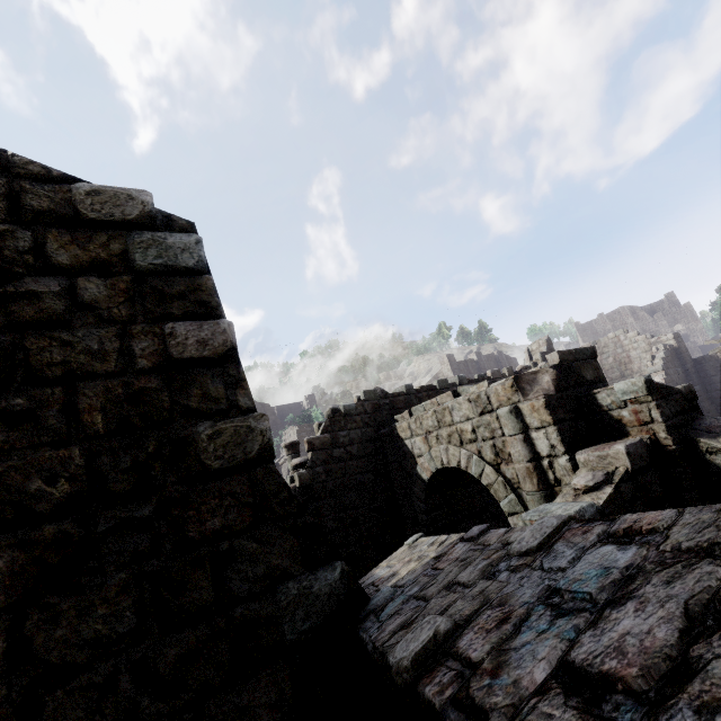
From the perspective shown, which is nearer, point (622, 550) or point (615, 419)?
point (622, 550)

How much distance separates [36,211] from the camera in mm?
3070

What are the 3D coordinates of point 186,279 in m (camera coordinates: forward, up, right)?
(3.42, 0.76, -1.65)

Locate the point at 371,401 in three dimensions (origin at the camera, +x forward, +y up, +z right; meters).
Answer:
(11.12, -1.27, 0.33)

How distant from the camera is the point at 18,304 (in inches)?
109

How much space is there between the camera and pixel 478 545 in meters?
2.79

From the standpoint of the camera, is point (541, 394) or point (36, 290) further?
point (541, 394)

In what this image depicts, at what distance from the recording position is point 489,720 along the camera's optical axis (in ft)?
3.75

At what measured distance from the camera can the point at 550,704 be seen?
1.06m

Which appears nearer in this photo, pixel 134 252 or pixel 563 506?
pixel 134 252

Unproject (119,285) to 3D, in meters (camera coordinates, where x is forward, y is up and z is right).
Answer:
(3.15, 0.65, -2.10)

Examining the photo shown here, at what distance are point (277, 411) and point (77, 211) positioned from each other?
2352 inches

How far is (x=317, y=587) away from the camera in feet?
9.67

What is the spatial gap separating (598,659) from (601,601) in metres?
0.29

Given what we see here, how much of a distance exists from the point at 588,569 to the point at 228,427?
2.63 meters

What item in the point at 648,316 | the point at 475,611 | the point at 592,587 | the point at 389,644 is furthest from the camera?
the point at 648,316

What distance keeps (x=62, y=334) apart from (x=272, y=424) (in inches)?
1996

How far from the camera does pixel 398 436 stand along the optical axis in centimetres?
1016

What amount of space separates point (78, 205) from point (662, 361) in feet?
95.6

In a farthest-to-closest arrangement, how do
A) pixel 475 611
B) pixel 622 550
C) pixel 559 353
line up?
pixel 559 353, pixel 475 611, pixel 622 550

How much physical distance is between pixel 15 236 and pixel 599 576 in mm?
4484

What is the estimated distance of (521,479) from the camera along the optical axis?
652 cm

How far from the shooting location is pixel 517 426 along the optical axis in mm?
6527
